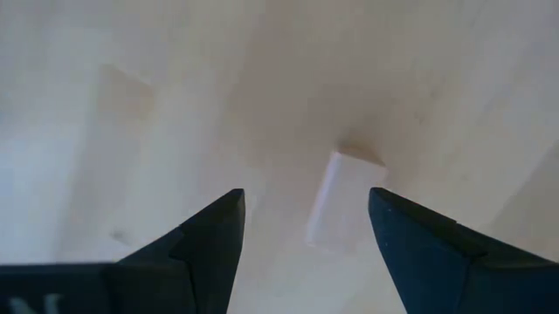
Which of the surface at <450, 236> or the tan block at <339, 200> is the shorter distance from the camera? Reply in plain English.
The surface at <450, 236> sits closer.
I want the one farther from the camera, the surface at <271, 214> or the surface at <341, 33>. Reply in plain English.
the surface at <271, 214>
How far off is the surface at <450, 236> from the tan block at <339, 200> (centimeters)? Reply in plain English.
About 10 centimetres.
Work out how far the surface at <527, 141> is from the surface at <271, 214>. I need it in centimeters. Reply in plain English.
Best guess: 16 centimetres.
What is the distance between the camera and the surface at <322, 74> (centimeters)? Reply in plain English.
The camera is 17 centimetres from the surface at <322, 74>.
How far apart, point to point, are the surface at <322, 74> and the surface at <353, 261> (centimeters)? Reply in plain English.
Around 13 centimetres.
